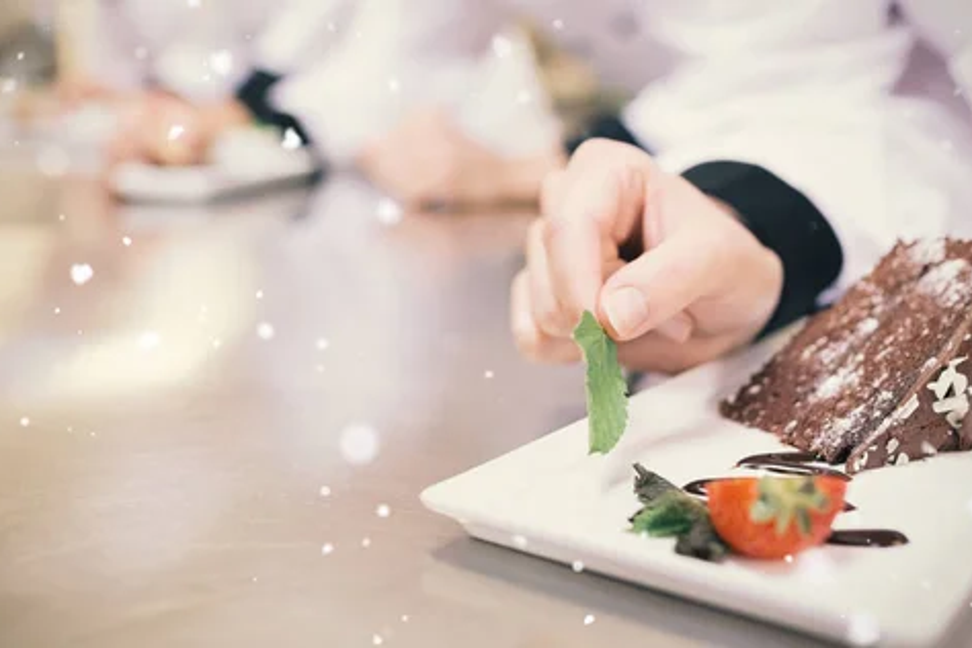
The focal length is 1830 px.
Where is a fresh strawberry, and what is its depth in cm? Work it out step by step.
Pixel: (774, 513)
Opposite edges: (710, 517), (841, 507)
Size in pixels = sqrt((841 - 710)**2 + (517 - 507)**2) = 131 px
Actual size ~ 3.6 cm
Distance from the camera = focal length * actual size / size in pixels = 1830 * 3.6 / 131 = 50.3 cm
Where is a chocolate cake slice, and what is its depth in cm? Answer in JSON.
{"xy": [903, 359], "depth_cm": 61.5}
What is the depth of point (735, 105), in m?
0.799
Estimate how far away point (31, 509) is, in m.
0.574
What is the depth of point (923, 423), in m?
0.576
